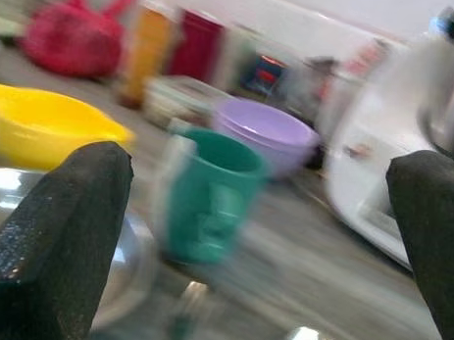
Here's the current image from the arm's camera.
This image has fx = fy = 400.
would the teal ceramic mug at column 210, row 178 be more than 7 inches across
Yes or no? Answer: no
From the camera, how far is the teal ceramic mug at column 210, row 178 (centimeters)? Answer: about 26.9 centimeters
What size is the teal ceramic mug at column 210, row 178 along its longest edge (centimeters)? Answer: about 10.9 centimeters
